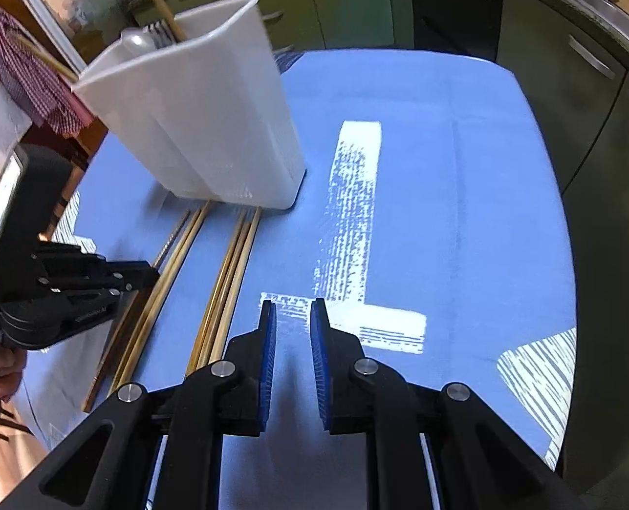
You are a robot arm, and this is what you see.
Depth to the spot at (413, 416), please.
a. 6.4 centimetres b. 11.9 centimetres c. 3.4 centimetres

a

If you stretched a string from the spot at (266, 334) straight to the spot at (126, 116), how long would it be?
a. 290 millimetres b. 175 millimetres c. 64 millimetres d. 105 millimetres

b

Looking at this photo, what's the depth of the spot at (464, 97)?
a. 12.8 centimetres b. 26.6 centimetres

b

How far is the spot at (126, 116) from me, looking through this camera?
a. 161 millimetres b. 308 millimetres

a

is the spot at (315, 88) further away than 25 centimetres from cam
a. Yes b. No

a

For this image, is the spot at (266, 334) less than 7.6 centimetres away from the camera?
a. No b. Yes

a

